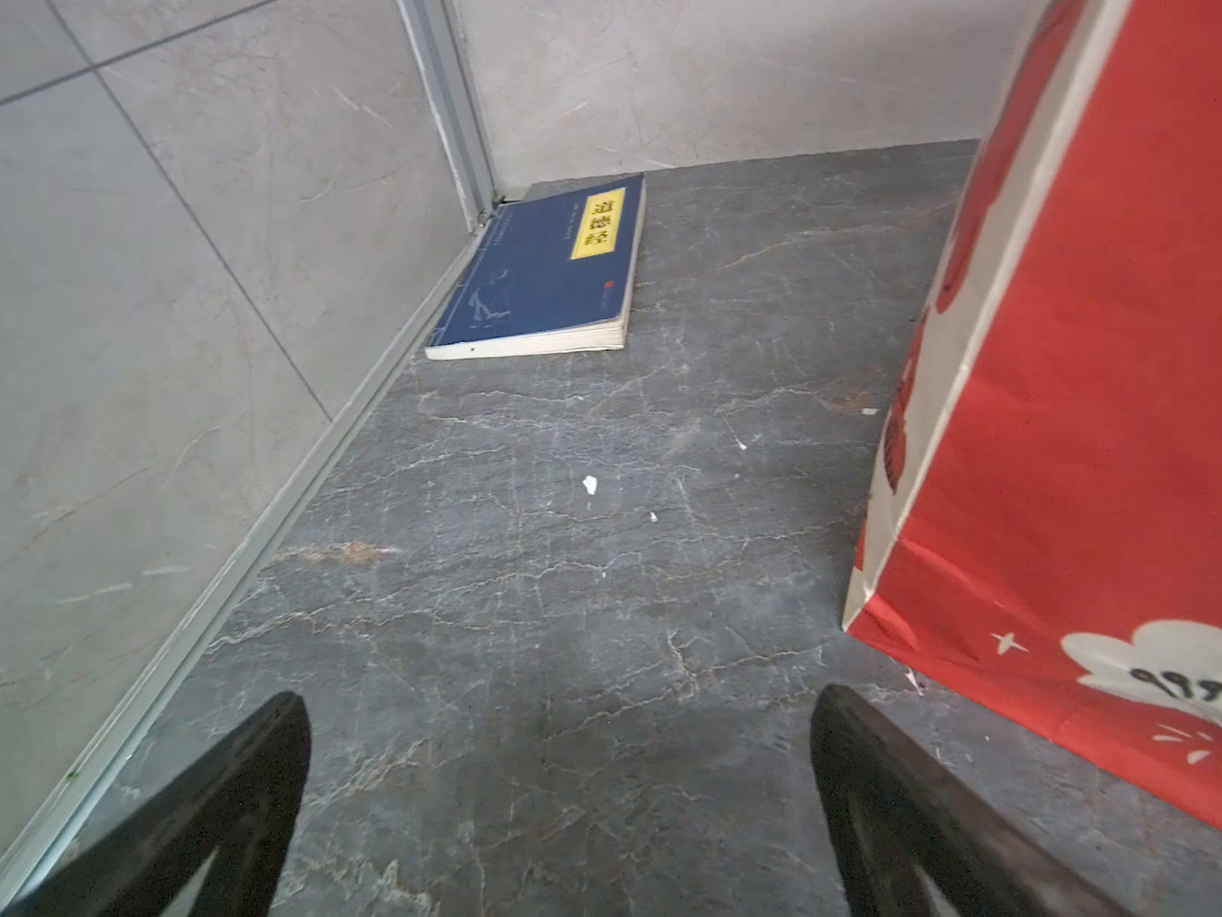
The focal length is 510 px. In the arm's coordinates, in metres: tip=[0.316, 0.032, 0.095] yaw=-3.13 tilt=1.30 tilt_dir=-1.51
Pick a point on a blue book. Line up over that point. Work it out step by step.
Blue book: at (543, 294)
Going straight down, the gripper lands at: (614, 843)
Error right in the picture ≈ -0.019 m
Error up in the picture ≈ 0.268 m
Picture right, in the arm's axes = (cos(yaw), sin(yaw)) = (cos(-3.13), sin(-3.13)) = (-1.000, -0.012)
Picture up, in the arm's axes = (-sin(yaw), cos(yaw)) = (0.012, -1.000)
Move = error right × picture right + error up × picture up = -0.019 × (-1.000, -0.012) + 0.268 × (0.012, -1.000) = (0.022, -0.268) m
Target = tip + move = (0.316, 0.032) + (0.022, -0.268) = (0.338, -0.236) m
Length of the move = √(0.022² + (-0.268)²) = 0.269 m
Lined up before the move (within 0.02 m)? 0.269 ≥ 0.02, so no
